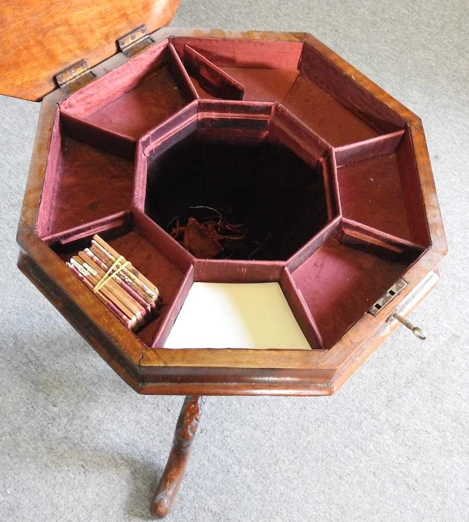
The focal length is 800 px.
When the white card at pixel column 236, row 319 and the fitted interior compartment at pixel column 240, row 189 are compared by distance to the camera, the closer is the white card.
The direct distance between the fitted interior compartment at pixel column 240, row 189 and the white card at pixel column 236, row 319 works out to 244 mm.
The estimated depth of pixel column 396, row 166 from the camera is 811 mm.
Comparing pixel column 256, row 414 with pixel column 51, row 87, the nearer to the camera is pixel column 51, row 87.
